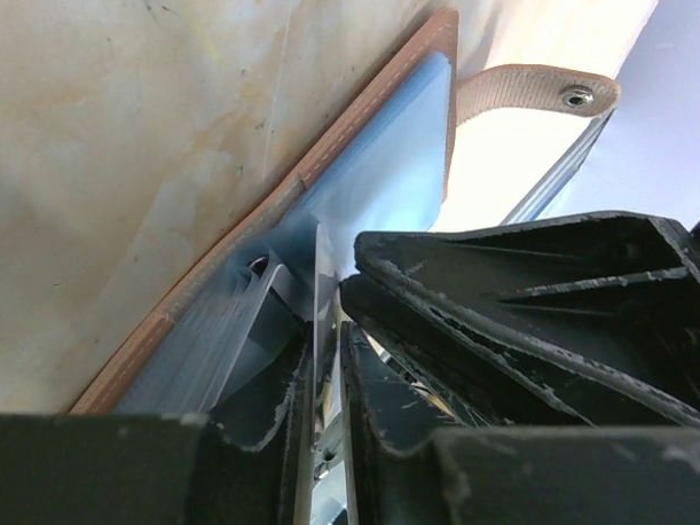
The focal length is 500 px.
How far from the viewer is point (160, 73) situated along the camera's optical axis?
7.3cm

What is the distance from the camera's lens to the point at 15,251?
71 millimetres

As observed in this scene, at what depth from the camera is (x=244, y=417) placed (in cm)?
7.8

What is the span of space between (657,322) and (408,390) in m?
0.076

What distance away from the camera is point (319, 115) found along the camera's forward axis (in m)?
0.113

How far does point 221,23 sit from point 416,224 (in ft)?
0.394

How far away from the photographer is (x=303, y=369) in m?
0.109

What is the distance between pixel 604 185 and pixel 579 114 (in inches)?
18.49

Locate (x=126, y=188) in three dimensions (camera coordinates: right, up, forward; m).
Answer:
(-0.037, 0.012, 0.081)

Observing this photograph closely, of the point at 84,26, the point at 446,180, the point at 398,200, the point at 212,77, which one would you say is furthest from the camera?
the point at 446,180

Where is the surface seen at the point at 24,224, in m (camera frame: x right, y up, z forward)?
(-0.047, 0.006, 0.069)

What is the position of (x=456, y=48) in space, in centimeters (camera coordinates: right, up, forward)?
(3.0, 6.0, 14.0)

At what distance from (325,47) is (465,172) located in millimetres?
146

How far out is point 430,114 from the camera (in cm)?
13.3

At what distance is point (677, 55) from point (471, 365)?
47.1 cm

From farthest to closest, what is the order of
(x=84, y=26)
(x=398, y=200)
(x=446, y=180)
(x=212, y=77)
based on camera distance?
(x=446, y=180)
(x=398, y=200)
(x=212, y=77)
(x=84, y=26)

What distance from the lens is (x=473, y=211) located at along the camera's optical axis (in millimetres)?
299

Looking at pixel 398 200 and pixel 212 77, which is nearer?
pixel 212 77

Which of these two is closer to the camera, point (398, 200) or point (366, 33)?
point (366, 33)

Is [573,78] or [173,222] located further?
[573,78]

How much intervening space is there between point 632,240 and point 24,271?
5.65 inches

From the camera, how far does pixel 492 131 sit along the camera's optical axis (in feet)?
0.755

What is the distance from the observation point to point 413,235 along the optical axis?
137 mm
